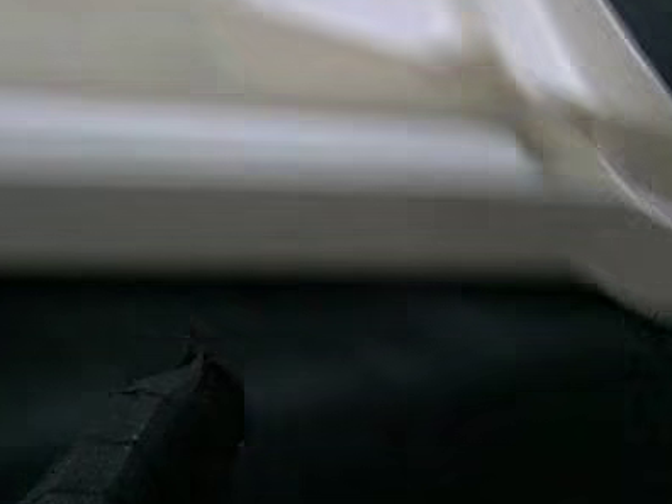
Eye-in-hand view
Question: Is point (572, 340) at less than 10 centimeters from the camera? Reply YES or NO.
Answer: NO

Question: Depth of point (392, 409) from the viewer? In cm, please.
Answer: 17.0 centimeters

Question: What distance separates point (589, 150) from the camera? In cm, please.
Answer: 20.8 centimeters

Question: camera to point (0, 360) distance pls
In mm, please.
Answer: 178 millimeters

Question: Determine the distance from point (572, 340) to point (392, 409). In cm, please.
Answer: 5.4 centimeters

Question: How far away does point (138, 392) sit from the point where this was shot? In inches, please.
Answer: 3.3 inches

